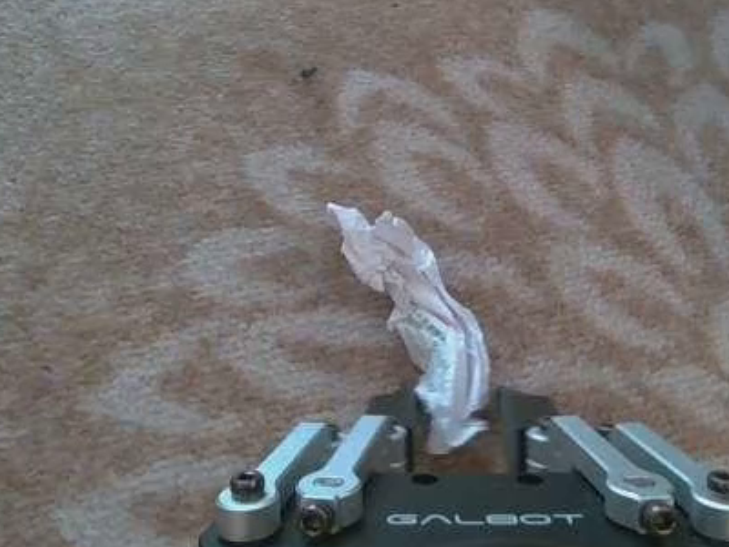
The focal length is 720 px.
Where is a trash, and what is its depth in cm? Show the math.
Location: (405, 285)
Endpoints: (378, 218), (477, 434)
Size in the image = √((477 − 378)² + (434 − 218)²) = 238 px
True size ≈ 8.0 cm
Distance from the camera = focal length × true size / size in the image = 720 × 8.0 / 238 = 24.2 cm
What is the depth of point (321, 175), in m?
0.279
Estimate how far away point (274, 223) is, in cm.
26.4
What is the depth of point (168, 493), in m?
0.206
